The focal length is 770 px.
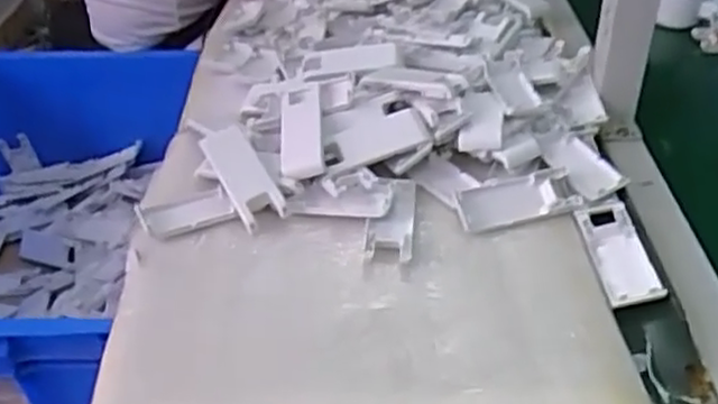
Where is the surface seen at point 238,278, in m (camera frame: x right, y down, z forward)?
(-0.093, 0.059, 0.593)

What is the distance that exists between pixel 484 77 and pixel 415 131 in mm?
121

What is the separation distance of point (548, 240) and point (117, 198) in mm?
647

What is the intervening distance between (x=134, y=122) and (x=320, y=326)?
59.8 cm

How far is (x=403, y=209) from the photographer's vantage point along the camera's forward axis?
0.64 m

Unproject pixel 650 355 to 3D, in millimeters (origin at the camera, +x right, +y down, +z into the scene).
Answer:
(196, 103, 519)

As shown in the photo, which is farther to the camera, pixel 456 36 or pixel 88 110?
pixel 88 110

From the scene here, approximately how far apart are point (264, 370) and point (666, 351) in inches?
10.76

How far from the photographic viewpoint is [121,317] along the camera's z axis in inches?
22.08

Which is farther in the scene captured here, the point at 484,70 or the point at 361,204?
the point at 484,70

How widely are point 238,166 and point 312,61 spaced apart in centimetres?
17.6

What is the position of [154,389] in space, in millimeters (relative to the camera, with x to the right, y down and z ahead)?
(-135, 124, 509)

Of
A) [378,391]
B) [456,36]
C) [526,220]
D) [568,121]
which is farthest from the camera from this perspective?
[456,36]

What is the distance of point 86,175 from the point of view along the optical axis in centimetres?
105.2

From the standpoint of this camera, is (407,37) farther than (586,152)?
Yes

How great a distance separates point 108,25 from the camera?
3.652 ft

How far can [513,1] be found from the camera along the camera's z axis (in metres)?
0.91

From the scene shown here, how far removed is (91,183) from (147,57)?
0.19 meters

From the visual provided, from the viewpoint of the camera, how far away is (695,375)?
0.51 m

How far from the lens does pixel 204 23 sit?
1.10m

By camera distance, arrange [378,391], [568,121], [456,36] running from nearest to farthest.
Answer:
[378,391] < [568,121] < [456,36]

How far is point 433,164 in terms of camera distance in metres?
0.69

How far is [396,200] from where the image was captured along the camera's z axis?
2.103ft
